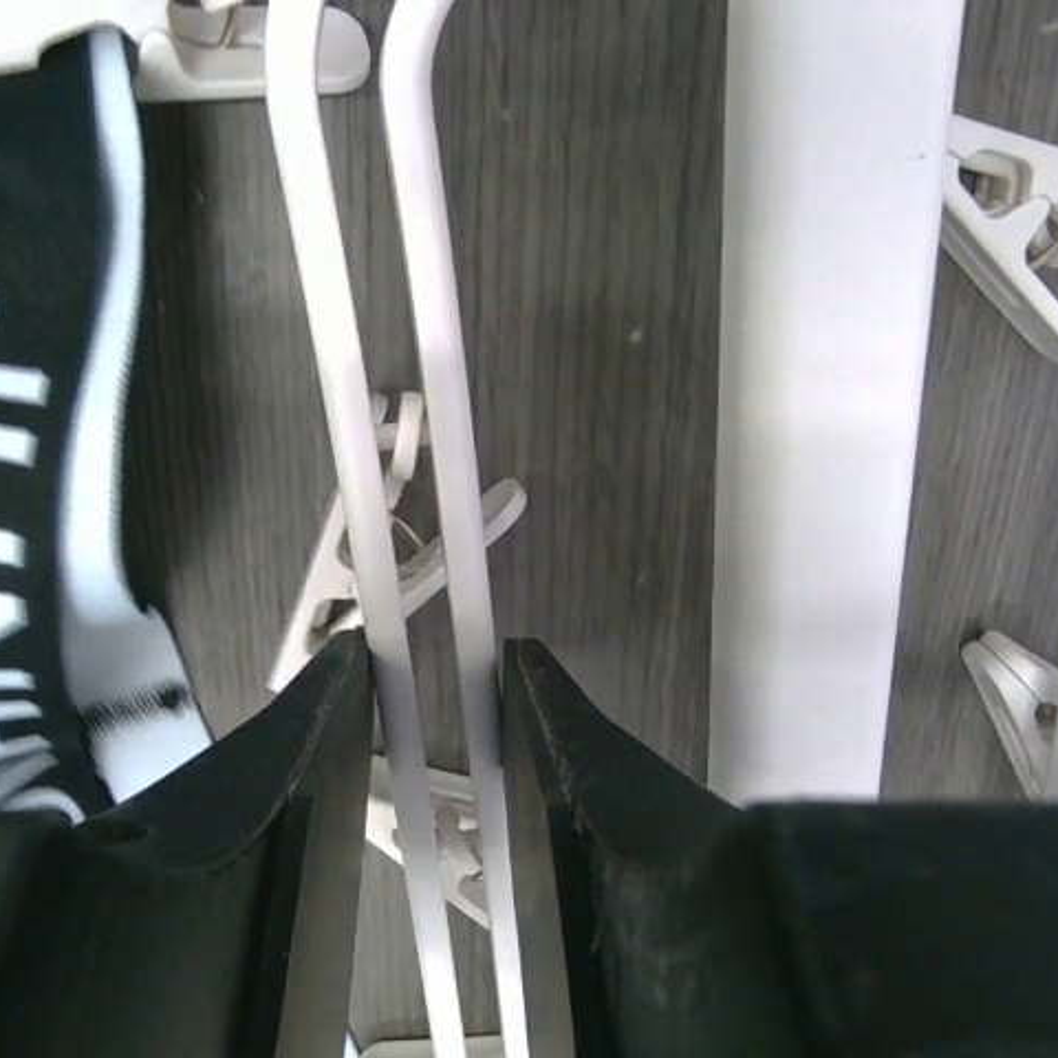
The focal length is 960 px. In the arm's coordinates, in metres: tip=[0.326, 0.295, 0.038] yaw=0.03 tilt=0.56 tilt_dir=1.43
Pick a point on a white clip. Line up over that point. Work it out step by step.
White clip: at (188, 56)
Where the gripper would land: (422, 601)
Offset right in the picture ≈ -0.032 m
Offset up in the picture ≈ 0.087 m
Picture right, in the arm's axes = (cos(yaw), sin(yaw)) = (cos(0.03), sin(0.03)) = (1.000, 0.030)
Picture up, in the arm's axes = (-sin(yaw), cos(yaw)) = (-0.030, 1.000)
Move = offset right * picture right + offset up * picture up = -0.032 * (1.000, 0.030) + 0.087 * (-0.030, 1.000) = (-0.035, 0.086) m
Target = tip + move = (0.326, 0.295) + (-0.035, 0.086) = (0.291, 0.381) m
Length of the move = sqrt((-0.035)^2 + 0.086^2) = 0.093 m
Lined up to begin with (within 0.02 m)? 0.093 >= 0.02, so no
